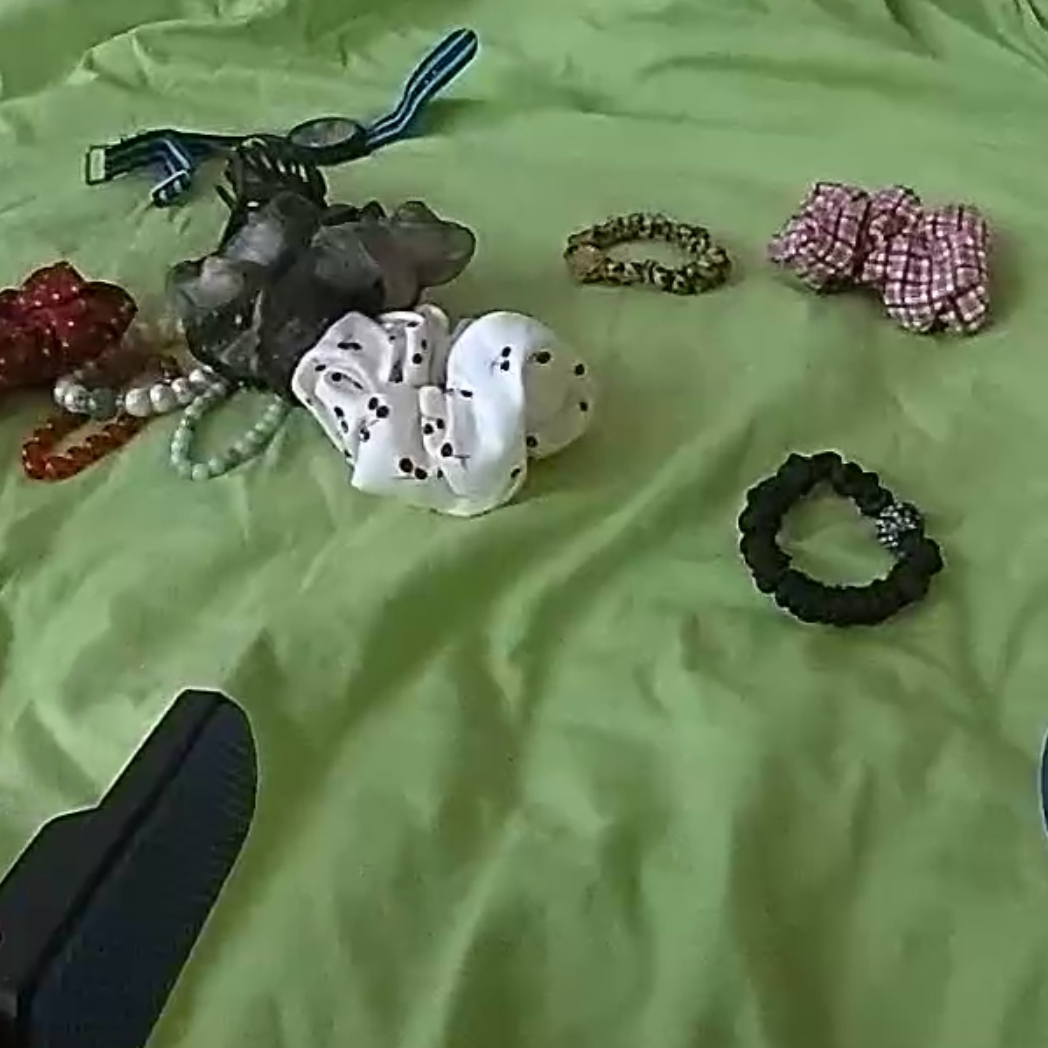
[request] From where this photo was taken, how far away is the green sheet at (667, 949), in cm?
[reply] 18.5 centimetres
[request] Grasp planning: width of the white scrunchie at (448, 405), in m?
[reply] 0.064 metres
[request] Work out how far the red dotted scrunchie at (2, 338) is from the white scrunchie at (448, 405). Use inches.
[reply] 7.1 inches
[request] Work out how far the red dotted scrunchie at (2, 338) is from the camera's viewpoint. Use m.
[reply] 0.329 metres
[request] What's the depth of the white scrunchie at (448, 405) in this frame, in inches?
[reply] 11.3 inches
